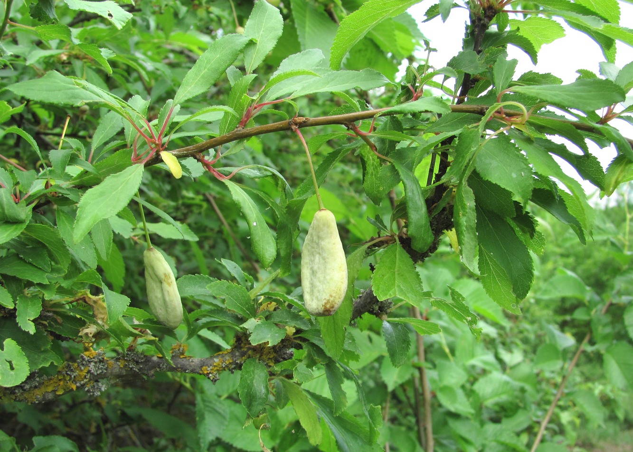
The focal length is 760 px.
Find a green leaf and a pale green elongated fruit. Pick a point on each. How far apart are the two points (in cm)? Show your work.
Green leaf: pixel (345, 309), depth ≈ 34.4 cm
Pale green elongated fruit: pixel (323, 265), depth ≈ 31.5 cm
Offset in the image plane ≈ 2.4 cm
Depth offset = 34.4 - 31.5 = 2.9 cm
Straight-line distance = sqrt(offset in the image plane^2 + depth offset^2) = sqrt(2.4^2 + 2.9^2) = 3.8 cm
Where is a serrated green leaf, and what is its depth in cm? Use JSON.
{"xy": [577, 93], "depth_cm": 29.3}
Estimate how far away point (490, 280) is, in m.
0.338
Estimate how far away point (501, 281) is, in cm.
33.8
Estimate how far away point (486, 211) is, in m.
0.326
